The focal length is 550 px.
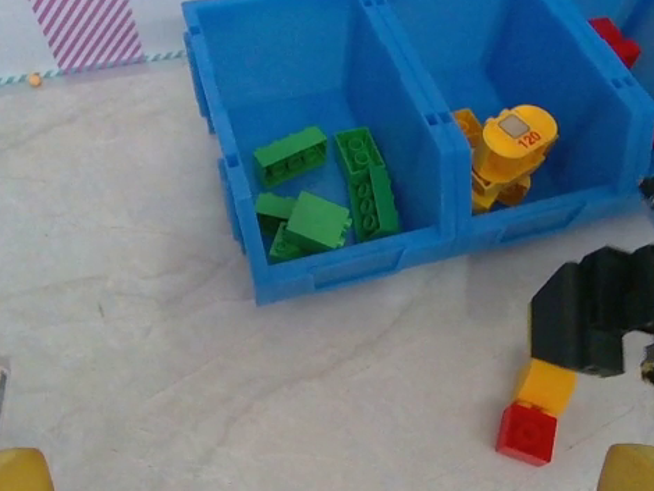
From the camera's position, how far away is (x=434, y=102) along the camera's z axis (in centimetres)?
39.5

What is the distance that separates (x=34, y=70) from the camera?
0.563 m

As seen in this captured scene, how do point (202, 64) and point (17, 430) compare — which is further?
point (202, 64)

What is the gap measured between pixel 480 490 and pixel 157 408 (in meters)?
0.231

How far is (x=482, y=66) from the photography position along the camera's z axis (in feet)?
1.849

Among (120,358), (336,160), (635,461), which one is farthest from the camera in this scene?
(336,160)

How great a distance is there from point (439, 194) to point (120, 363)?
0.858 ft

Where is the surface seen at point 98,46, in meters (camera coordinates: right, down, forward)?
(-0.235, -0.204, 0.564)

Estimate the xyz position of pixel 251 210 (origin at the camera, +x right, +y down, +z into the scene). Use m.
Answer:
(-0.050, -0.023, 0.362)

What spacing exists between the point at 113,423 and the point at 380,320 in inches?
8.23

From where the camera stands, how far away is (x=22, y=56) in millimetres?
548

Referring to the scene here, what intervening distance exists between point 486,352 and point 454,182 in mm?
135

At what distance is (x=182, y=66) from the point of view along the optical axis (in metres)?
0.569

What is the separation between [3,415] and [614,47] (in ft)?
2.082

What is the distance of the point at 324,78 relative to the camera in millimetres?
517

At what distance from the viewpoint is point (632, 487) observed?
0.083m

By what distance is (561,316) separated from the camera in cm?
29.4

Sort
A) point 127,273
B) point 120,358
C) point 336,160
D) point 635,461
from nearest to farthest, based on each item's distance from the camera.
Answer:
point 635,461 < point 120,358 < point 127,273 < point 336,160

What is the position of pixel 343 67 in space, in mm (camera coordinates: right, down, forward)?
(15, -164, 511)

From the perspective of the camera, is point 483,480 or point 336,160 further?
point 336,160

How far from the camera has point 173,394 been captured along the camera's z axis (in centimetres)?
38.7

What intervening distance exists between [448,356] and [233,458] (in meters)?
0.175

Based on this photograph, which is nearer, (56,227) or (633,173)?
(633,173)
